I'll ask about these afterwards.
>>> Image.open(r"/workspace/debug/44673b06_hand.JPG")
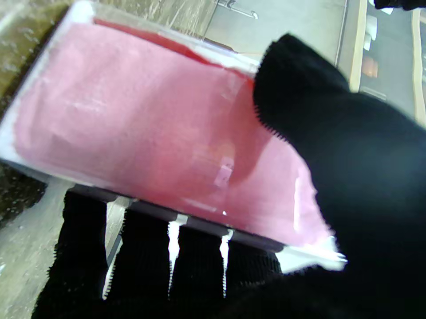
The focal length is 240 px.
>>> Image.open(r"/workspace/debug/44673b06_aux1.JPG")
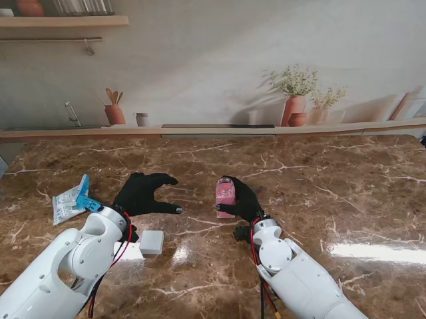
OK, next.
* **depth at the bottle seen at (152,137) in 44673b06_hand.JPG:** 74 millimeters
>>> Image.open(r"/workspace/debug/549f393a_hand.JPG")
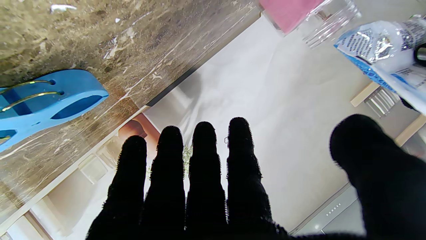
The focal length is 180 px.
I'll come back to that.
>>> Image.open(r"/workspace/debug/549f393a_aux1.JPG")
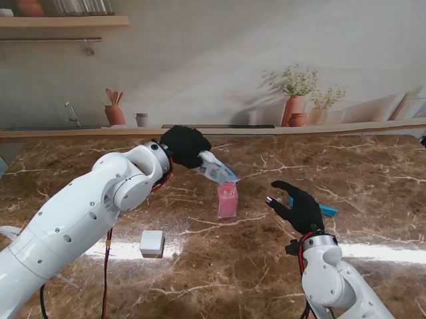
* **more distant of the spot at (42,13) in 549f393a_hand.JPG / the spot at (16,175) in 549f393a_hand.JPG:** the spot at (16,175) in 549f393a_hand.JPG
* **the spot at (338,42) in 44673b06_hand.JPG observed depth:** 704 millimeters
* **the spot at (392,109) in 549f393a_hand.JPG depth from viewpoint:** 609 millimeters
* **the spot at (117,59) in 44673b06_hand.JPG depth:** 75 millimeters
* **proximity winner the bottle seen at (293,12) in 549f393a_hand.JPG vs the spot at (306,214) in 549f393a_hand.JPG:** the bottle seen at (293,12) in 549f393a_hand.JPG
